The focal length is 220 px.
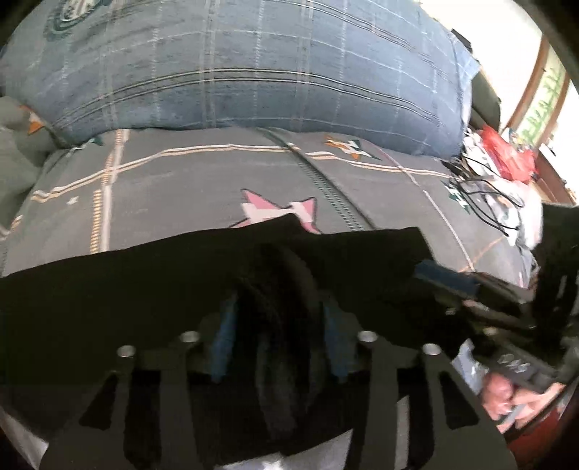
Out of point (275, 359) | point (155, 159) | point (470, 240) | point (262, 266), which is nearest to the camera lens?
point (275, 359)

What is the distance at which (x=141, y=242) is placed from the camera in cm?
15.0

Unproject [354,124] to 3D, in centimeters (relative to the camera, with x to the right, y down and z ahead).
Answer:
(15.4, -22.8, 39.5)

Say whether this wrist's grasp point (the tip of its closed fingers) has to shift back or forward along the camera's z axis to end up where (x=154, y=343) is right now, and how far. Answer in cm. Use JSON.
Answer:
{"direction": "back", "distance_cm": 3.6}

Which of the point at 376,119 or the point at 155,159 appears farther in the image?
the point at 376,119

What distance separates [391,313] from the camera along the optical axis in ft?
0.443

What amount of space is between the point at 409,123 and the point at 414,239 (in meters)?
0.405

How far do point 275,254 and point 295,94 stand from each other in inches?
12.14

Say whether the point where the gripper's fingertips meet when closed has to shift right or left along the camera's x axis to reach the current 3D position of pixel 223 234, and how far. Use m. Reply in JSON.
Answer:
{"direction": "left", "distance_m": 0.038}

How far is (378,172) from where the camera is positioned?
12.09 inches

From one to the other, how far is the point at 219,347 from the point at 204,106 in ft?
1.097

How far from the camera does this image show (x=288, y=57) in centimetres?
27.3

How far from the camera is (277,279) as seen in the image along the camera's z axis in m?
0.132

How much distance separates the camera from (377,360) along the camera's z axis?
6.3 cm

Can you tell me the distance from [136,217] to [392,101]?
0.505m

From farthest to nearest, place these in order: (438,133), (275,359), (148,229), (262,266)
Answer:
1. (438,133)
2. (148,229)
3. (262,266)
4. (275,359)

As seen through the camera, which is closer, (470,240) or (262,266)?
(262,266)

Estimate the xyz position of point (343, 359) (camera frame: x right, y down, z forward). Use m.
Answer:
(0.023, 0.044, 0.068)

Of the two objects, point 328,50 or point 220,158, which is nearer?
point 220,158

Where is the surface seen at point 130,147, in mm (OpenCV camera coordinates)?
(-197, -117, 230)

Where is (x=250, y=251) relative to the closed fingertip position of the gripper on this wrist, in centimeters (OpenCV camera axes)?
(-1.8, -2.5, 1.2)

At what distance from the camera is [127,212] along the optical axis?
164mm

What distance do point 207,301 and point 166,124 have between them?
0.298 metres

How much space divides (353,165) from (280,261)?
224 mm

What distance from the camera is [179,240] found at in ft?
0.454

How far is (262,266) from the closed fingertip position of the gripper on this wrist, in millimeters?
20

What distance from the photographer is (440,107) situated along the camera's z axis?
0.419 meters
